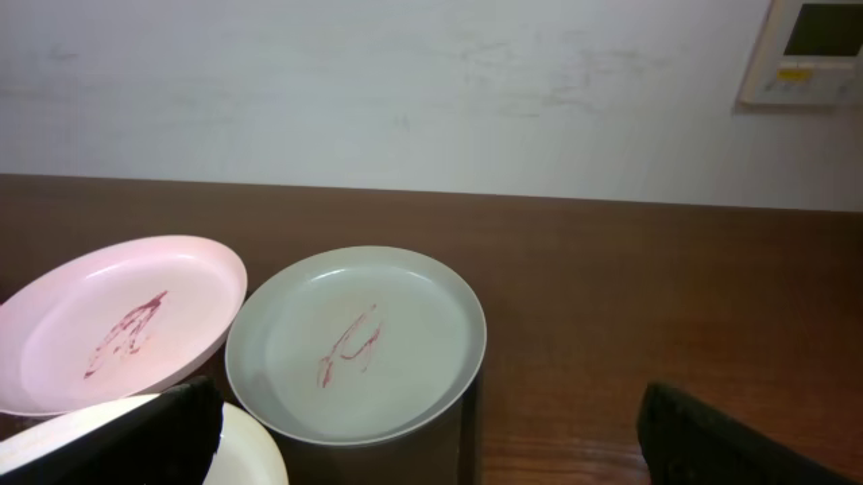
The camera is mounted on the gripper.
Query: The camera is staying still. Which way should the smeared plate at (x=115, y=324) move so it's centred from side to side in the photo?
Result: right
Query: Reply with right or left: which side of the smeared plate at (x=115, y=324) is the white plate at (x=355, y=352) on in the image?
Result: right
